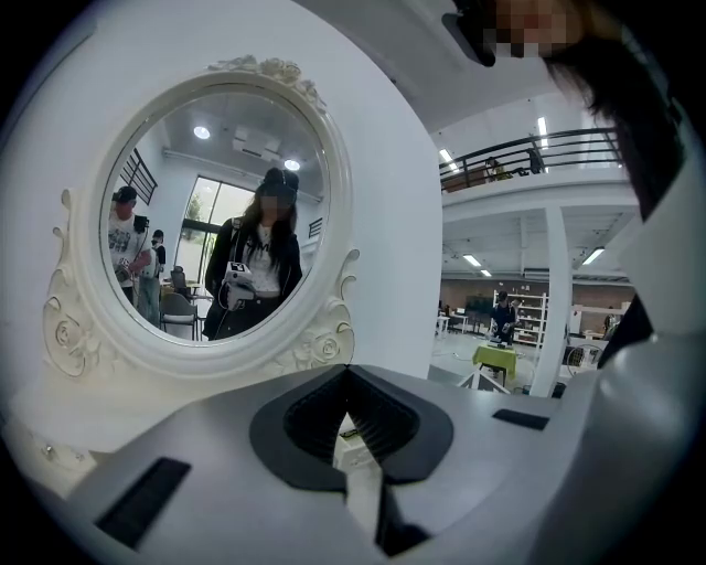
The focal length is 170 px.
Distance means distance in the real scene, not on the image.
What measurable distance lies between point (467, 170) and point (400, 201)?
3.11 metres

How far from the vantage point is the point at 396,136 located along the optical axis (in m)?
0.52

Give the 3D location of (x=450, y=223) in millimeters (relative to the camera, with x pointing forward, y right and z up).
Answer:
(2607, 1767, 1065)

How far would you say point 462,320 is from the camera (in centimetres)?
492.2

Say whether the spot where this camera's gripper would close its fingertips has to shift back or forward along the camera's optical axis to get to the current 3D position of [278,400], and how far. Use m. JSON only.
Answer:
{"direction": "back", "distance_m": 0.049}

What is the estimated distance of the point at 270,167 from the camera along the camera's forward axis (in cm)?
28.7

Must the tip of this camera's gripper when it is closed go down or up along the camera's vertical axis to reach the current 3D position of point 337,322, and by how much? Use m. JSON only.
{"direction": "down", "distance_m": 0.034}

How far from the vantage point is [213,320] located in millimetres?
239

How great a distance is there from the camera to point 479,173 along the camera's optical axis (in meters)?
2.15

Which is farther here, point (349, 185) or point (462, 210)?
point (462, 210)

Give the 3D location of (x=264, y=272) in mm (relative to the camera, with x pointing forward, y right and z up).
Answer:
(293, -164, 21)

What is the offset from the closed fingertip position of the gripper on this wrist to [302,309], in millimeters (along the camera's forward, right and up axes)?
(194, -99, 4)

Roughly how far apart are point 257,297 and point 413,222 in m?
0.56

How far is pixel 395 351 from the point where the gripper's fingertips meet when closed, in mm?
478

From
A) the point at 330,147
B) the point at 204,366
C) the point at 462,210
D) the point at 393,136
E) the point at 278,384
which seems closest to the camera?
the point at 278,384

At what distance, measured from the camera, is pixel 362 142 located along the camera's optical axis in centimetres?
39.3

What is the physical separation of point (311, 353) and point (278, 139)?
0.47m

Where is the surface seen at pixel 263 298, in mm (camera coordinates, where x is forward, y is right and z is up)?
(290, -164, -28)

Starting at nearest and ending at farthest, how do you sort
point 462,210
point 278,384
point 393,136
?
point 278,384 → point 393,136 → point 462,210

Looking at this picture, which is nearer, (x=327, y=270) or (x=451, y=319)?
(x=327, y=270)

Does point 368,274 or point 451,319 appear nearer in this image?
point 368,274

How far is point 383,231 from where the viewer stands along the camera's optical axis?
0.46 m

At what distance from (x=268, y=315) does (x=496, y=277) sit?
631.6cm

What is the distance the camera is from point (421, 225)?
0.63 metres

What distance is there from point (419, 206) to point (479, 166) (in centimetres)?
303.4

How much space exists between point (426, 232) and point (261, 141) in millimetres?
652

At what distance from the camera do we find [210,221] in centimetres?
23.4
